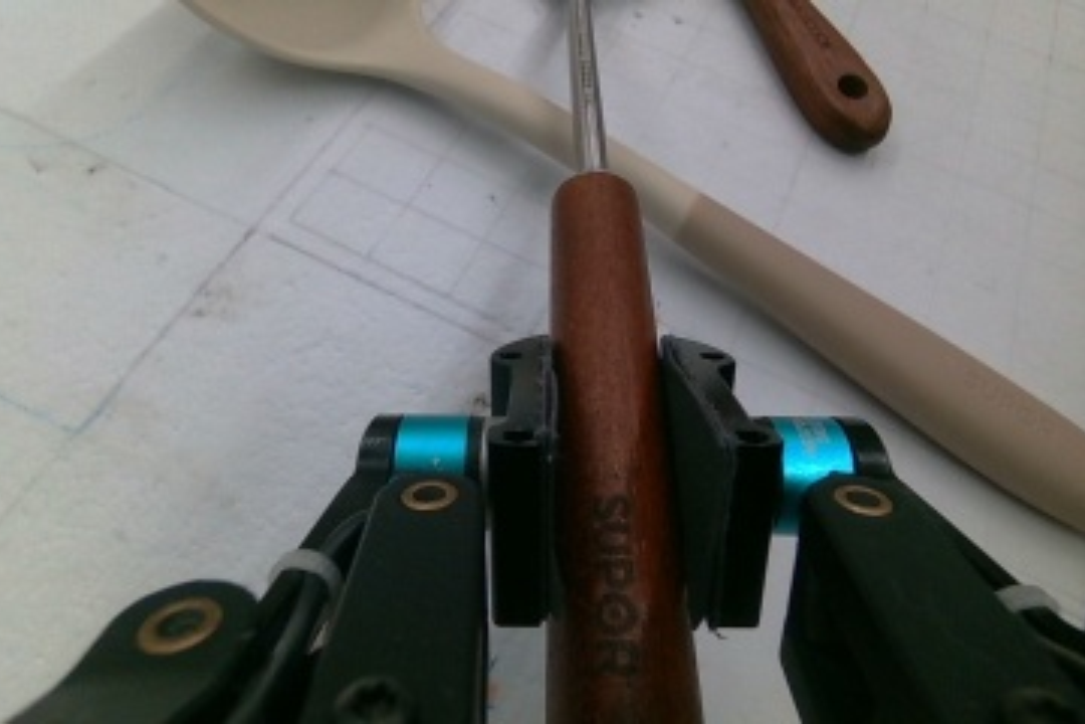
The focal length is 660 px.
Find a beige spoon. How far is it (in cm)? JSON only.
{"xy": [1005, 432], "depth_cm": 15.2}
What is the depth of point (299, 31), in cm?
18.9
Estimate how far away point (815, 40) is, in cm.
20.8
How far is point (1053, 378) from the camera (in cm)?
17.8
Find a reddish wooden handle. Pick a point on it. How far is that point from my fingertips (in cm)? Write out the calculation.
Where the fingertips would meet: at (598, 405), depth ~ 11.4 cm
Reddish wooden handle: at (833, 82), depth ~ 20.1 cm
Forward = object depth - fingertip depth = 20.1 - 11.4 = 8.7 cm
Right of the fingertips ~ 8.0 cm
Down from the fingertips ~ -9.4 cm
Straight-line distance = sqrt(forward**2 + right**2 + down**2) = sqrt(8.7**2 + 8.0**2 + (-9.4)**2) = 15.1 cm
